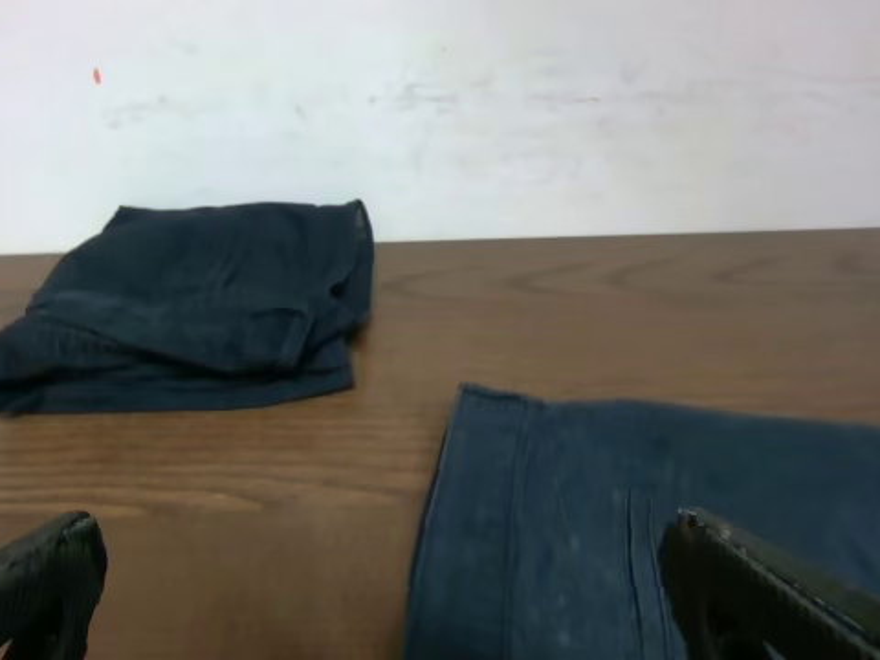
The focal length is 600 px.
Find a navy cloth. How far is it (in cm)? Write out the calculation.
Pixel: (195, 314)
Edge pixels: (26, 312), (369, 302)
Apparent size = sqrt((369 - 26)^2 + (312 - 302)^2) = 343 px
Real size ≈ 23.5 cm
Distance from the camera = focal length * real size / apparent size = 600 * 23.5 / 343 = 41.1 cm
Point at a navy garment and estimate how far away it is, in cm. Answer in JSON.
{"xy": [567, 479], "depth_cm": 32.1}
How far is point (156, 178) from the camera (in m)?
0.562
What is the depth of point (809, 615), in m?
0.064
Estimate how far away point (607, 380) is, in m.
0.412
